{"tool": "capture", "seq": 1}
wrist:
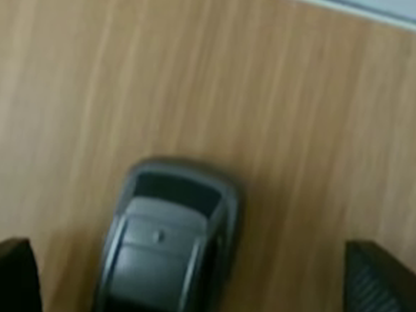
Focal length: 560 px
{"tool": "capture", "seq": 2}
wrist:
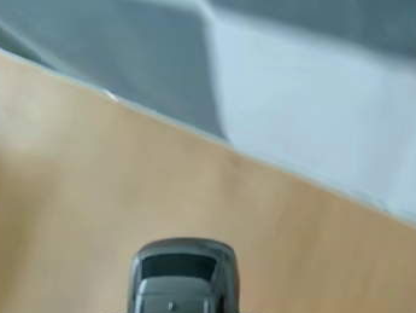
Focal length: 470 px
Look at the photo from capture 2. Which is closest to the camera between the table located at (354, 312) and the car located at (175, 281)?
the car
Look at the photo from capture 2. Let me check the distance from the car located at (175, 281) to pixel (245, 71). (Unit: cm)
about 9.8 cm
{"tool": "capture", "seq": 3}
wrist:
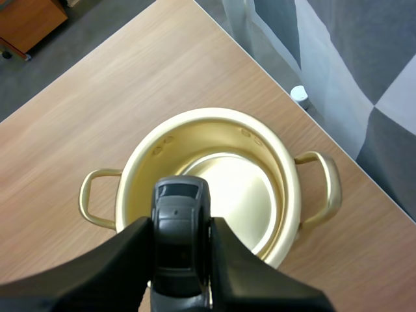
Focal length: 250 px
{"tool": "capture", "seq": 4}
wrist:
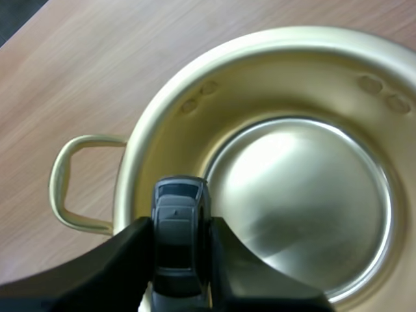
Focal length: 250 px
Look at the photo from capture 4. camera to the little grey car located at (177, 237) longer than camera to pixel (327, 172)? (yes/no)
no
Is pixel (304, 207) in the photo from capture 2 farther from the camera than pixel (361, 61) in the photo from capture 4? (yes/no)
yes
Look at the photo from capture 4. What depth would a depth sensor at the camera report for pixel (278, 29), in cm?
about 12.1 cm
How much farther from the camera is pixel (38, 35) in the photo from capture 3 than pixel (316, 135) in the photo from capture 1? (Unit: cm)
150.7 cm
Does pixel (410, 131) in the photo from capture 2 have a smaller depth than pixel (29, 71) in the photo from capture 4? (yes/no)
yes
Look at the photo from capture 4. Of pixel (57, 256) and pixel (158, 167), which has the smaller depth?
pixel (158, 167)
